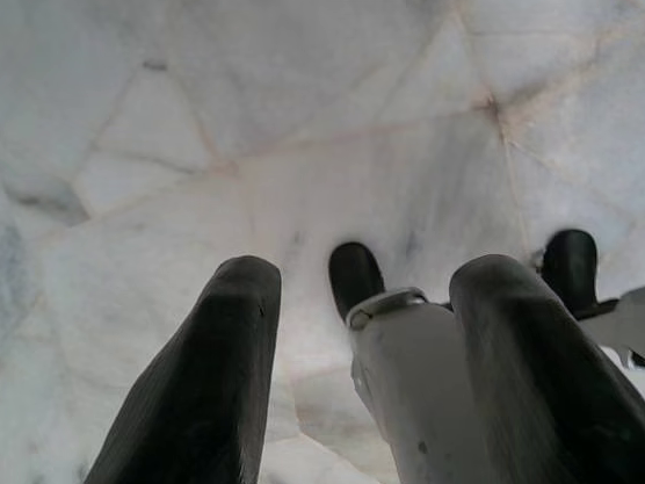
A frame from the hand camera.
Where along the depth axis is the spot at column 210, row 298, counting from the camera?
8.1cm
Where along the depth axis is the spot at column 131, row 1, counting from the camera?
61.9cm
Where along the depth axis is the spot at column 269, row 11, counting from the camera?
61.3cm
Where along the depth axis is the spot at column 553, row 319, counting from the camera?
7.1cm
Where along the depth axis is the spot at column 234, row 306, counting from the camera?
7.8cm
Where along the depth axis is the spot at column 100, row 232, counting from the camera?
64.4cm
